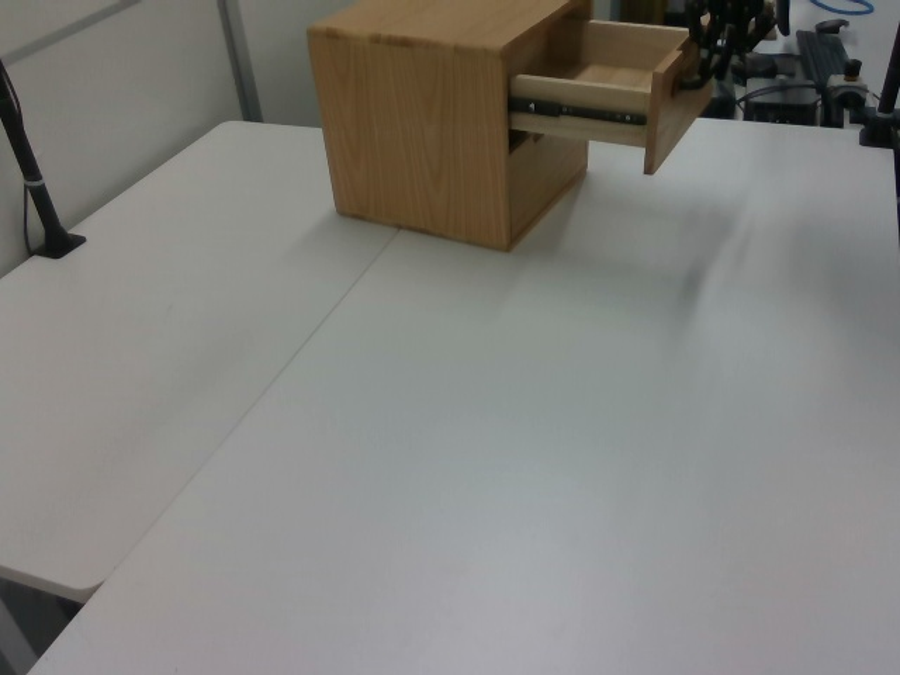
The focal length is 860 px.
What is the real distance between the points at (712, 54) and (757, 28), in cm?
7.3
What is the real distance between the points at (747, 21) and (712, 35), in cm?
5.2
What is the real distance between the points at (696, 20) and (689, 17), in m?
0.018
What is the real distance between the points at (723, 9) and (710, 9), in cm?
1.8
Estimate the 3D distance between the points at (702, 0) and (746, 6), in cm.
6.0
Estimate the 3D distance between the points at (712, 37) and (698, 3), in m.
0.053
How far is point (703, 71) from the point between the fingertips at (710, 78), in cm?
2.0
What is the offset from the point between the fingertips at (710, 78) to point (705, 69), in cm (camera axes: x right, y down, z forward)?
-1.3, -0.7, -1.6
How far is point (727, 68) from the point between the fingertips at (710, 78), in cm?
2.6
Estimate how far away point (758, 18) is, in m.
1.227
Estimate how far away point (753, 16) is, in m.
1.217
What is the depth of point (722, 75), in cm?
125.3
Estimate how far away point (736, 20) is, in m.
1.217
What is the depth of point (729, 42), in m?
1.250
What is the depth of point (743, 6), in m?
1.206
